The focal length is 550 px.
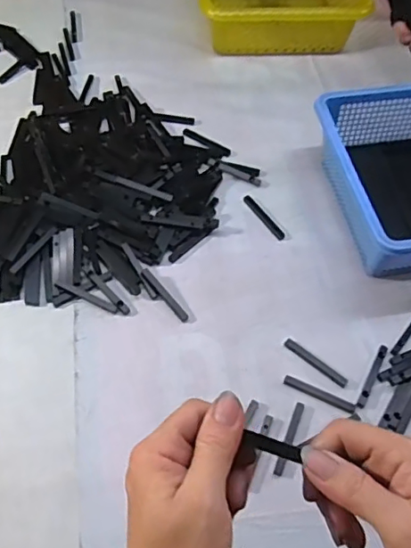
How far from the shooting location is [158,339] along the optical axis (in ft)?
2.011

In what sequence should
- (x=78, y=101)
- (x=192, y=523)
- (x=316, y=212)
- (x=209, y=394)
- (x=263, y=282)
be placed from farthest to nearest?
(x=78, y=101) → (x=316, y=212) → (x=263, y=282) → (x=209, y=394) → (x=192, y=523)

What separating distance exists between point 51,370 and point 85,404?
56 mm

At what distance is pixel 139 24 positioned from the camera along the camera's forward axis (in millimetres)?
933

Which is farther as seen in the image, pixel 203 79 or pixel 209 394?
pixel 203 79

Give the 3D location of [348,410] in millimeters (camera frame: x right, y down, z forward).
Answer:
(147, 141, 575)

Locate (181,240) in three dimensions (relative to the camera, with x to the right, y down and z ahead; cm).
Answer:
(-3.0, -4.2, 67.2)

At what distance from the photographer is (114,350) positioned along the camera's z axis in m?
0.602

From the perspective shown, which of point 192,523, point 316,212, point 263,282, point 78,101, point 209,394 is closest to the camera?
point 192,523

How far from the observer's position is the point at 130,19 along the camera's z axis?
0.943 m

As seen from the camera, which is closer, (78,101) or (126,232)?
(126,232)

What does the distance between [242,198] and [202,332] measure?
20.2 centimetres

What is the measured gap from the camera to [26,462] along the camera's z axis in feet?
1.745

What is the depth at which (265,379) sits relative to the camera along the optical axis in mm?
585

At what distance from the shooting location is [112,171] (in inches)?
28.06

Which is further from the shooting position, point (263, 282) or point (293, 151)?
point (293, 151)

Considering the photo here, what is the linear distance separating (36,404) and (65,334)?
0.082 meters

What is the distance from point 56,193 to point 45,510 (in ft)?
1.240

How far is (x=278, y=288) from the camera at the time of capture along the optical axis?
65.8 cm

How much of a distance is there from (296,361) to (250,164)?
29.4cm

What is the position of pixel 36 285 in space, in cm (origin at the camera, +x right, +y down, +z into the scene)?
(-19.9, 1.4, 63.2)

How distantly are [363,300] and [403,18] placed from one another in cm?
38.1

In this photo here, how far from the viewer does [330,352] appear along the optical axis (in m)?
0.613
